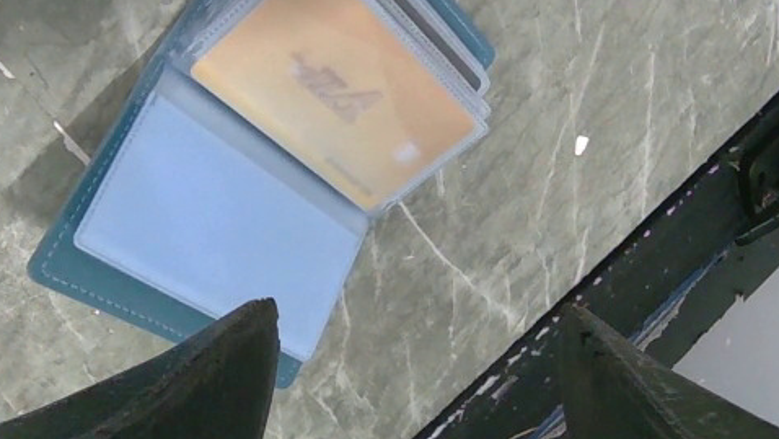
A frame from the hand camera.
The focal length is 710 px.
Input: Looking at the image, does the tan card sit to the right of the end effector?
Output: no
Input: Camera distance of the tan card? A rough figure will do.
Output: 22 cm
